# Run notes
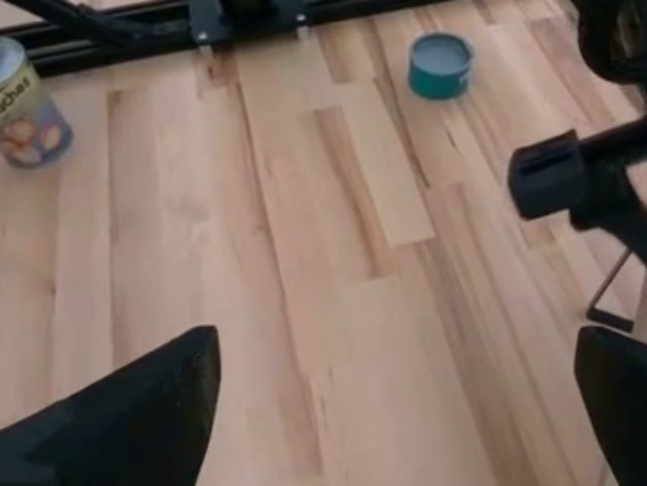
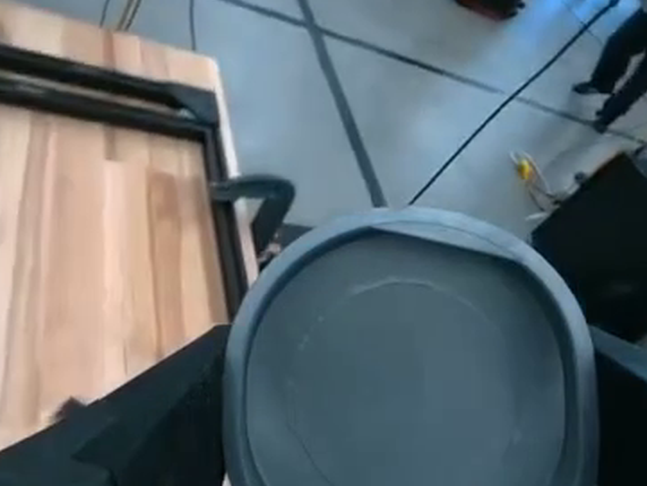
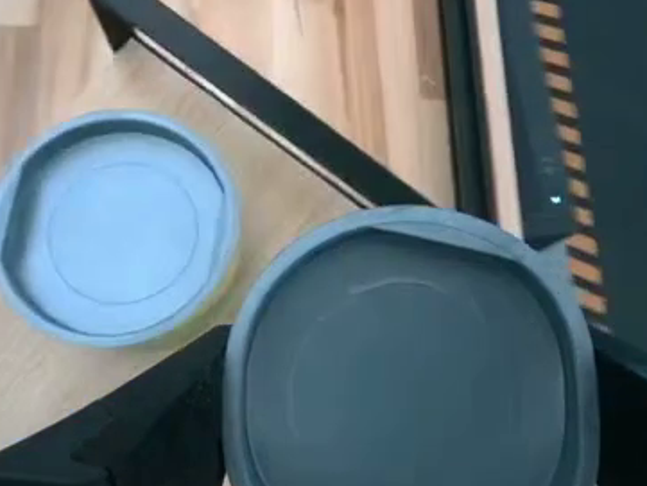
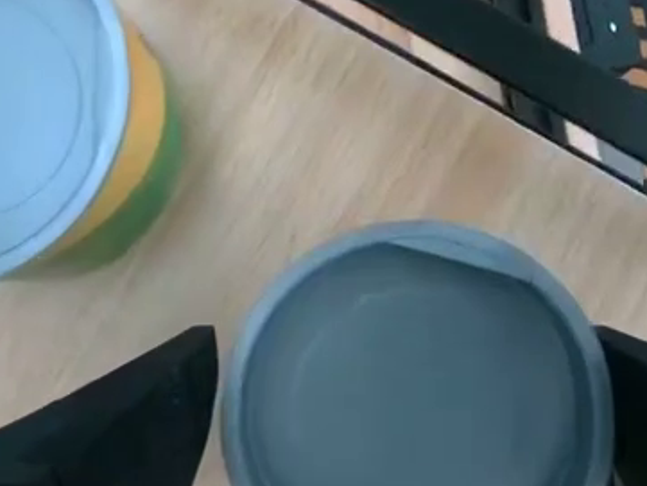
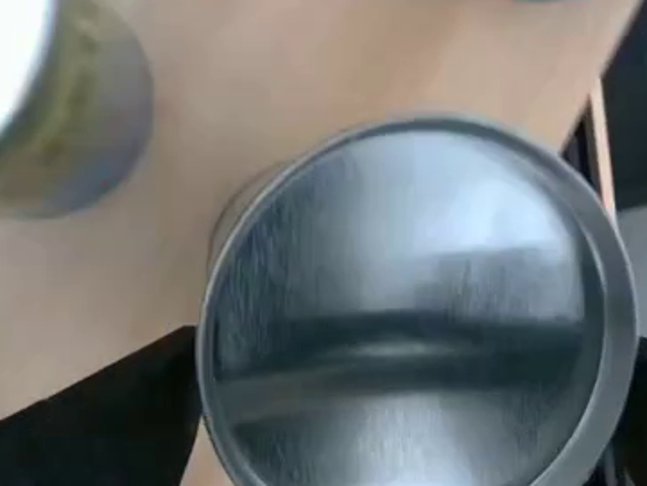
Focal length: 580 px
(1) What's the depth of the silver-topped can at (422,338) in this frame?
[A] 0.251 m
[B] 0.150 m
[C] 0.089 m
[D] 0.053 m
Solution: C
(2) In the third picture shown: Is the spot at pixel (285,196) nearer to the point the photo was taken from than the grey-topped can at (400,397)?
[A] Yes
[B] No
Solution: B
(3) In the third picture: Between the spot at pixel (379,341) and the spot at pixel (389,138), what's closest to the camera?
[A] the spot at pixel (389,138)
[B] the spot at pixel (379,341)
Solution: B
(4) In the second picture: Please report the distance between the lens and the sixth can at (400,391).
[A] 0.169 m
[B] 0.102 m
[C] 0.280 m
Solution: B
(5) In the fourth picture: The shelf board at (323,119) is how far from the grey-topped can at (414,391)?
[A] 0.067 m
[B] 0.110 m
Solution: A
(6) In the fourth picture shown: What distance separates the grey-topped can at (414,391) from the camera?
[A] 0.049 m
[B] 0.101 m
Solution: B
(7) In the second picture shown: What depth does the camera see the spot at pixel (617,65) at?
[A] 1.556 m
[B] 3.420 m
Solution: B
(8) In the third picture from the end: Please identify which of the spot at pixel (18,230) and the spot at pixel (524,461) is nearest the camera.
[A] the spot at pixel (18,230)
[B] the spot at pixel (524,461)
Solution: B
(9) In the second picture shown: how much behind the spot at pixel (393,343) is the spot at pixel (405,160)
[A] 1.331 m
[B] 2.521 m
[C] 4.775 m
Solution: B
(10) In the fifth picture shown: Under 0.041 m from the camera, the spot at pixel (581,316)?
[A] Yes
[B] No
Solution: B
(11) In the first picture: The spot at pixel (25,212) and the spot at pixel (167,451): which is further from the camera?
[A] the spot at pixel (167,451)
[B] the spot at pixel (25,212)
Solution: B
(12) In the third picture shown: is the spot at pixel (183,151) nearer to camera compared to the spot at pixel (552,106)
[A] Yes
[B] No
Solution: A
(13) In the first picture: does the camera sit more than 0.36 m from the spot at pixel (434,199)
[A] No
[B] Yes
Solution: B
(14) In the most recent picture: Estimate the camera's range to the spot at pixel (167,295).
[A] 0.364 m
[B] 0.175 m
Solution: B
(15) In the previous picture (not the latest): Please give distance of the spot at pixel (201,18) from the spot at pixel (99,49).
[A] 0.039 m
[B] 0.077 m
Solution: A
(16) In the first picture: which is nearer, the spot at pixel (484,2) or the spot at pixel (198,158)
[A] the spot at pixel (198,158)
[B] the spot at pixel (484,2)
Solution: A
